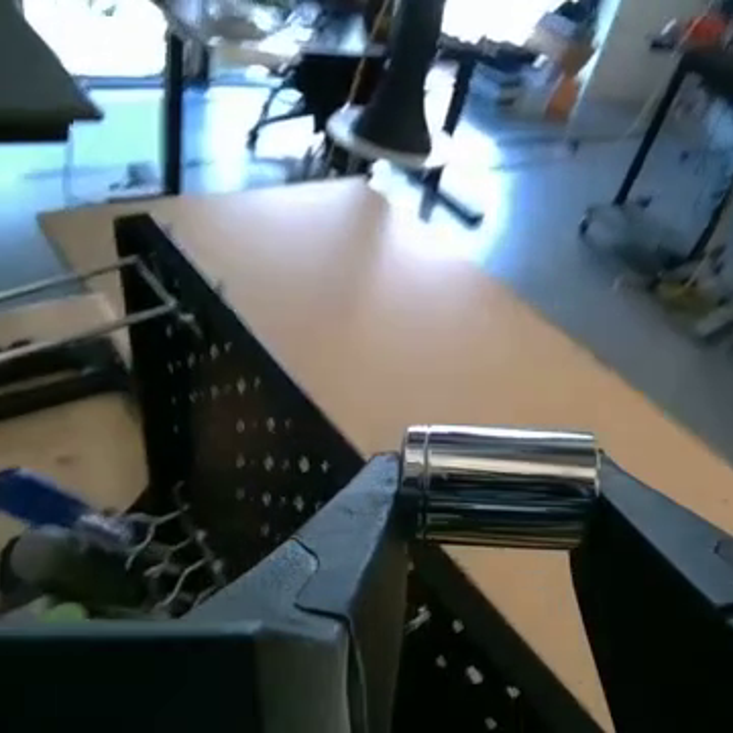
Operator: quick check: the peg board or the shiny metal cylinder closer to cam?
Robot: The shiny metal cylinder, I think.
